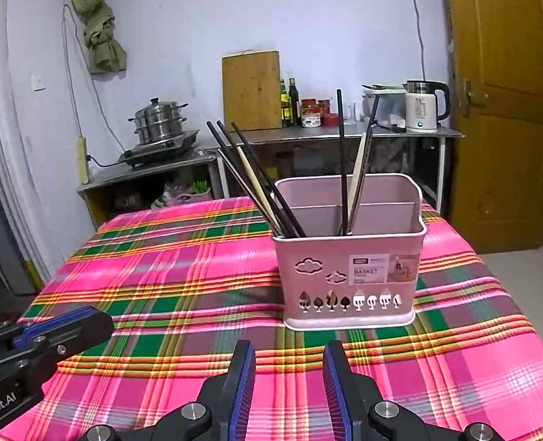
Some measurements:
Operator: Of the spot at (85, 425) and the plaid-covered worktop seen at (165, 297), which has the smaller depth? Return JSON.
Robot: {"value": "spot at (85, 425)"}
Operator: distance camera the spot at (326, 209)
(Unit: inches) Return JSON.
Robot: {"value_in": 13}
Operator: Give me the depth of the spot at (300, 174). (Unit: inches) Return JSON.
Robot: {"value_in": 67}
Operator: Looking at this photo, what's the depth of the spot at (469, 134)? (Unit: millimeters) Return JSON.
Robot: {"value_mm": 1301}
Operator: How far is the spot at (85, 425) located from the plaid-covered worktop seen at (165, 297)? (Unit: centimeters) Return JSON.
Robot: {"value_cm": 21}
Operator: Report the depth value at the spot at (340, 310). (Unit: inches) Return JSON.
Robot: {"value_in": 12}
